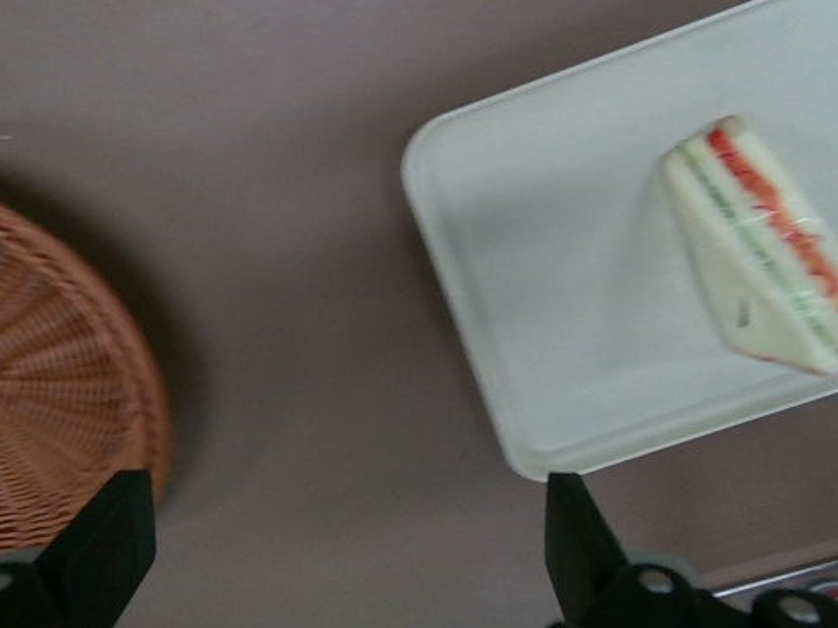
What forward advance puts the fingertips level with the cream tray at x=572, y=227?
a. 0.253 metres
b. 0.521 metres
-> a
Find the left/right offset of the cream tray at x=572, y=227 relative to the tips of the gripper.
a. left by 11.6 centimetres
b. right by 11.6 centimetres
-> b
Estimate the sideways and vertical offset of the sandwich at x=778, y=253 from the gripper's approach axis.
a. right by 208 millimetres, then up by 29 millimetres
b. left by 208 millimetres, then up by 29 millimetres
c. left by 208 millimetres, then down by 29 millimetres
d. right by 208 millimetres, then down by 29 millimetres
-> a
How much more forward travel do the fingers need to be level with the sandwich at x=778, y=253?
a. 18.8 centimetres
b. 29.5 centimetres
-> a
